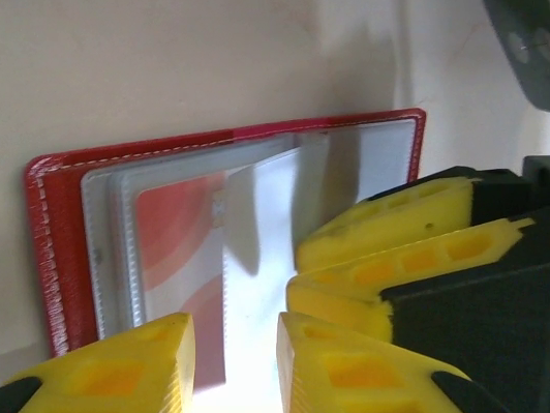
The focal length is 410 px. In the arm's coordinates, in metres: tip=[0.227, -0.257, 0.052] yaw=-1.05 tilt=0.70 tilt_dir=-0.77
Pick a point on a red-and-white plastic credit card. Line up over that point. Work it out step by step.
Red-and-white plastic credit card: at (176, 255)
Spot straight below the gripper: (179, 290)
Gap right in the picture ≈ -0.001 m
Gap up in the picture ≈ 0.011 m
Picture right, in the arm's axes = (cos(yaw), sin(yaw)) = (cos(-1.05), sin(-1.05)) = (0.498, -0.867)
Picture up, in the arm's axes = (-sin(yaw), cos(yaw)) = (0.867, 0.498)
Move = gap right × picture right + gap up × picture up = -0.001 × (0.498, -0.867) + 0.011 × (0.867, 0.498) = (0.009, 0.006) m
Target = tip + move = (0.227, -0.257) + (0.009, 0.006) = (0.236, -0.251) m
Distance to move = √(0.009² + 0.006²) = 0.011 m
Lined up before the move (within 0.02 m)? 0.011 < 0.02, so yes
